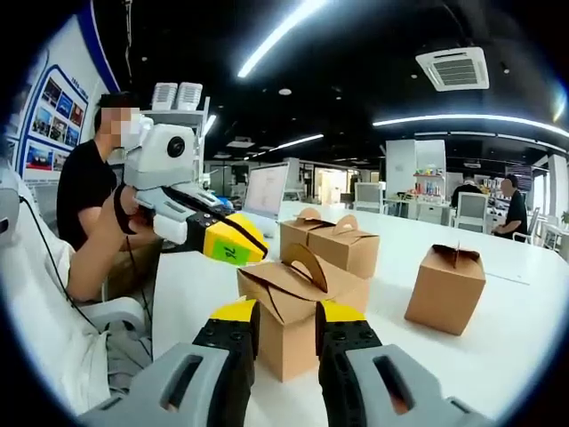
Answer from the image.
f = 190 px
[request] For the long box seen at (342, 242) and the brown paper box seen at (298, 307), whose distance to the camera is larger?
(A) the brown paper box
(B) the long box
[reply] B
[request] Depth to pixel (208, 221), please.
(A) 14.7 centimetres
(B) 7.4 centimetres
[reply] A
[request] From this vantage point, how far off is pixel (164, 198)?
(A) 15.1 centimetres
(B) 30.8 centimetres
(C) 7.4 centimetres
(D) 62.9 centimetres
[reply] A
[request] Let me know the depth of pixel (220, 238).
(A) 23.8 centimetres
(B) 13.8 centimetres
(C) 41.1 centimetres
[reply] B
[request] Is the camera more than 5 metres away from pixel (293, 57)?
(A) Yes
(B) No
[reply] B
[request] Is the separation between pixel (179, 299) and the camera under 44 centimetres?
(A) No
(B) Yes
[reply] B
